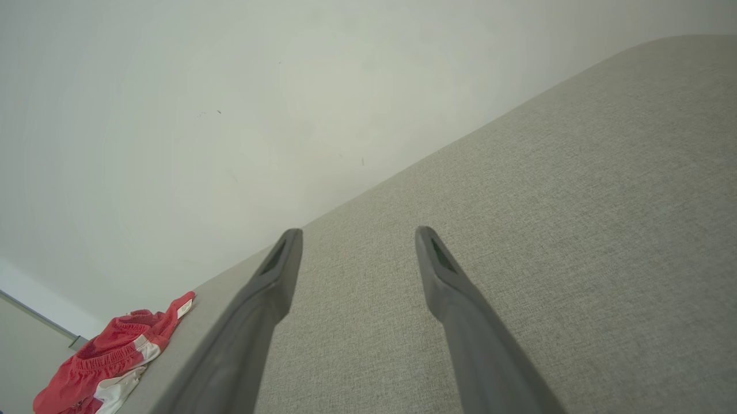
| real distance pixel x=470, y=156 to pixel x=433, y=357 (inches) | 10.1 |
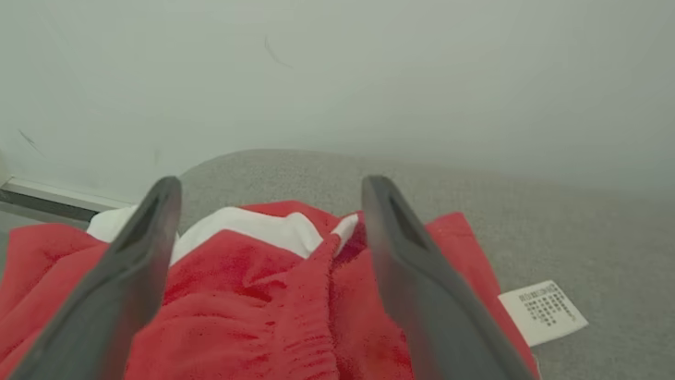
| real distance pixel x=517, y=187 to pixel x=580, y=296 (inches) | 3.9 |
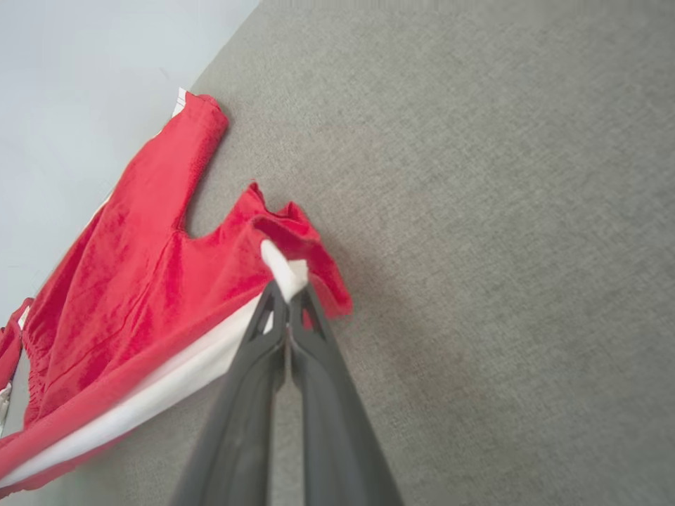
| real distance pixel x=172, y=254 to pixel x=671, y=440 (inches) | 10.4 |
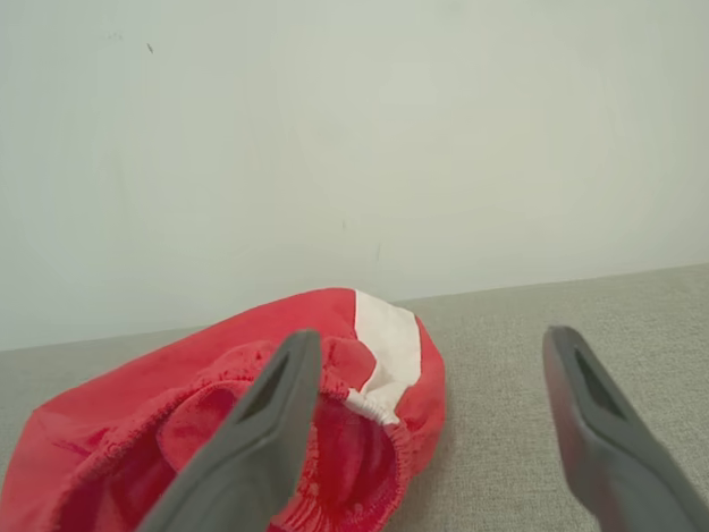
| real distance pixel x=668, y=425 to pixel x=682, y=68 (inches) | 16.5 |
